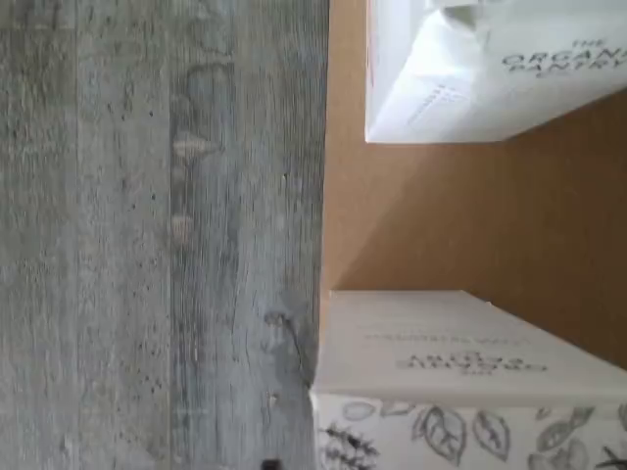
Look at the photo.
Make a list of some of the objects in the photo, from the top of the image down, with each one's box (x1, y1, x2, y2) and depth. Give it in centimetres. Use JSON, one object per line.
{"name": "white cardboard box", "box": [365, 0, 627, 143], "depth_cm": 13.5}
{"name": "white cardboard box", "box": [312, 292, 627, 470], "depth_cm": 11.3}

